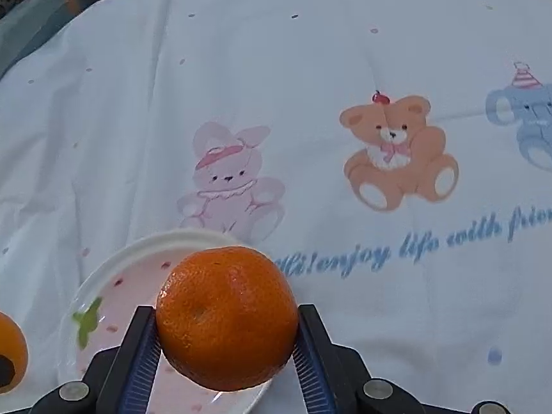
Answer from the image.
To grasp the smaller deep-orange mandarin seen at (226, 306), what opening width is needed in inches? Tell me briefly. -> 1.5 in, roughly.
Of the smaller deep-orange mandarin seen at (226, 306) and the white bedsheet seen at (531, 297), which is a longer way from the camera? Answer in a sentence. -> I'd go with the white bedsheet.
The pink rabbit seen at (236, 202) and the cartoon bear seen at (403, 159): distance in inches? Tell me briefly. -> ~6.3 in
